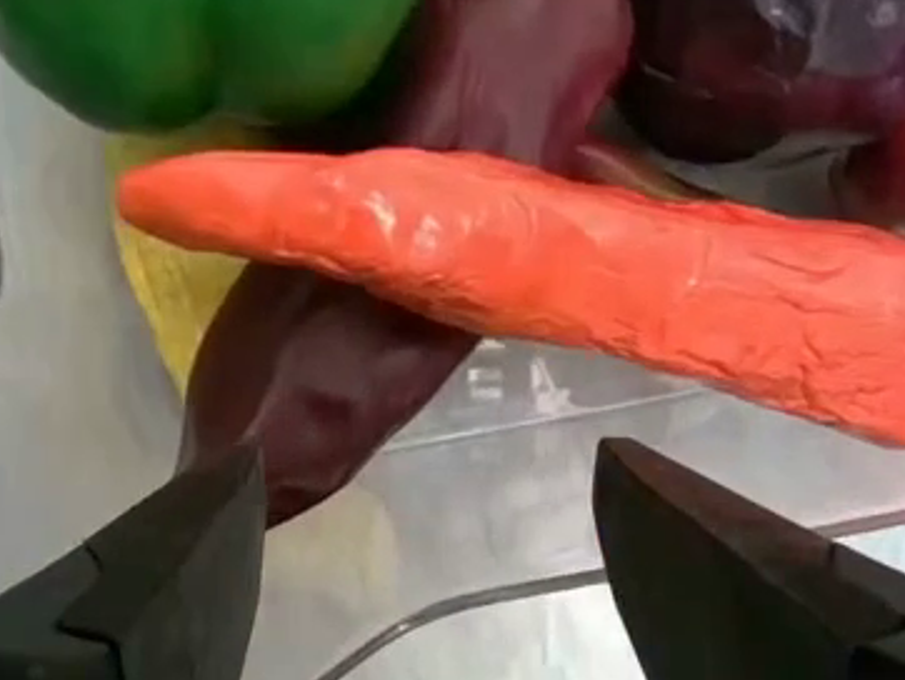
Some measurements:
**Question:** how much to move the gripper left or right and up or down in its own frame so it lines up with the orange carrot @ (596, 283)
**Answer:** right by 2.4 cm, then up by 2.3 cm

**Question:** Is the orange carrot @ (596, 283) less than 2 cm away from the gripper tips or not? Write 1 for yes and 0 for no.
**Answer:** 0

